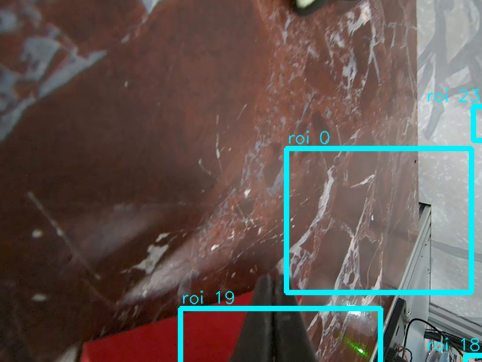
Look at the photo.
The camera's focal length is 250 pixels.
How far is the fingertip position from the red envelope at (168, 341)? 45 mm.
